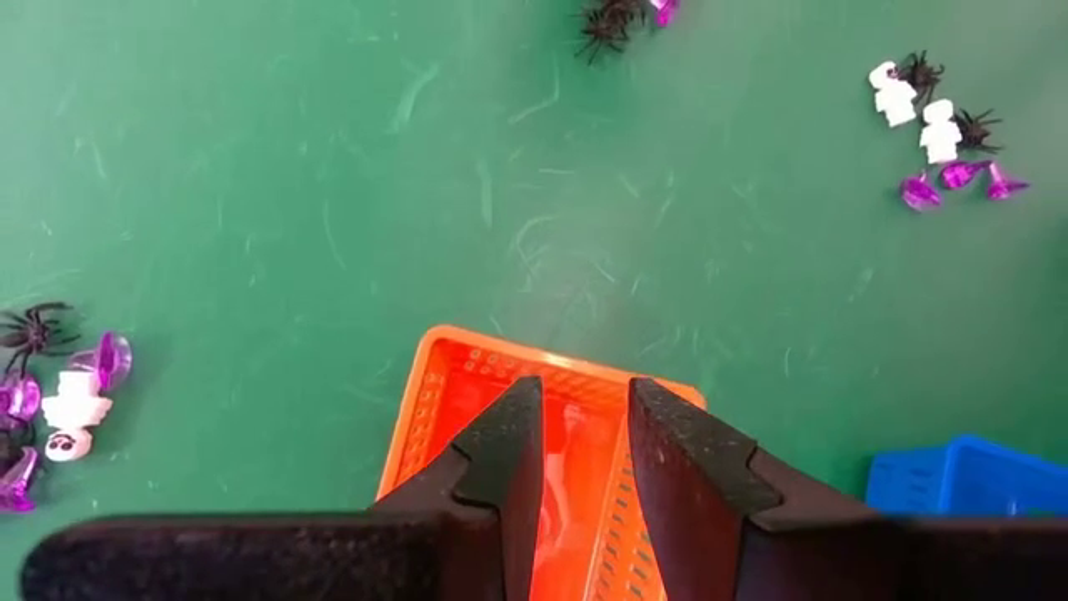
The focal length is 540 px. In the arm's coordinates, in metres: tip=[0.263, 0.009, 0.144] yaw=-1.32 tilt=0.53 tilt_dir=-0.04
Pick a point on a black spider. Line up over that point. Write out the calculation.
Black spider: at (30, 339)
Going straight down, the gripper lands at: (508, 395)
Gap right in the image ≈ -0.199 m
Gap up in the image ≈ 0.023 m
Image right, in the arm's axes = (cos(yaw), sin(yaw)) = (cos(-1.32), sin(-1.32)) = (0.248, -0.969)
Image up, in the arm's axes = (-sin(yaw), cos(yaw)) = (0.969, 0.248)
Move = gap right × image right + gap up × image up = -0.199 × (0.248, -0.969) + 0.023 × (0.969, 0.248) = (-0.027, 0.199) m
Goal = tip + move = (0.263, 0.009) + (-0.027, 0.199) = (0.236, 0.208) m
Distance to move = √((-0.027)² + 0.199²) = 0.201 m
Lined up before moving (within 0.02 m)? 0.201 ≥ 0.02, so no
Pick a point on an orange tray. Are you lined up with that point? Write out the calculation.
Orange tray: at (594, 565)
Going straight down, the gripper lands at: (508, 395)
Gap right in the image ≈ 0.040 m
Gap up in the image ≈ -0.077 m
Image right, in the arm's axes = (cos(yaw), sin(yaw)) = (cos(-1.32), sin(-1.32)) = (0.248, -0.969)
Image up, in the arm's axes = (-sin(yaw), cos(yaw)) = (0.969, 0.248)
Move = gap right × image right + gap up × image up = 0.040 × (0.248, -0.969) + (-0.077) × (0.969, 0.248) = (-0.065, -0.058) m
Goal = tip + move = (0.263, 0.009) + (-0.065, -0.058) = (0.198, -0.049) m
Distance to move = √((-0.065)² + (-0.058)²) = 0.087 m
Lined up (within 0.02 m)? 0.087 ≥ 0.02, so no
